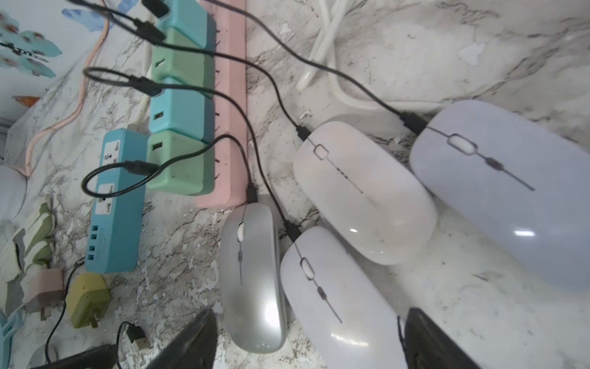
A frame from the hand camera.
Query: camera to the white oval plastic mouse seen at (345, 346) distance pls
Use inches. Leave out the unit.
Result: 5.7
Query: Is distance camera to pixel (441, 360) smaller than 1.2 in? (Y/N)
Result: N
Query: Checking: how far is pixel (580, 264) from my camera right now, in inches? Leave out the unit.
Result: 4.3
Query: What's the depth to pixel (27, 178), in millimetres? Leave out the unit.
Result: 500
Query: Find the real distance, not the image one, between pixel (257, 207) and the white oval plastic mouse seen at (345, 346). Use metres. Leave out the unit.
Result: 0.112
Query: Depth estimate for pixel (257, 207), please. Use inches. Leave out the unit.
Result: 8.0
